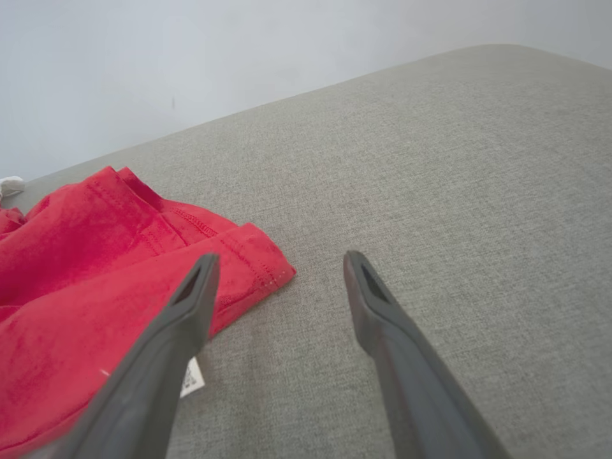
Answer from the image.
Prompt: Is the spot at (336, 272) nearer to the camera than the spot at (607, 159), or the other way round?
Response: the spot at (336, 272)

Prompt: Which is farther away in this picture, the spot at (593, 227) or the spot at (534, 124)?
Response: the spot at (534, 124)

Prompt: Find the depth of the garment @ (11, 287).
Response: 17.4 cm

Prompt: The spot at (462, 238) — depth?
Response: 16.2 cm

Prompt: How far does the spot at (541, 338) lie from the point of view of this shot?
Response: 12.1 cm

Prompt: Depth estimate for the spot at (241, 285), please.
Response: 14.7 cm

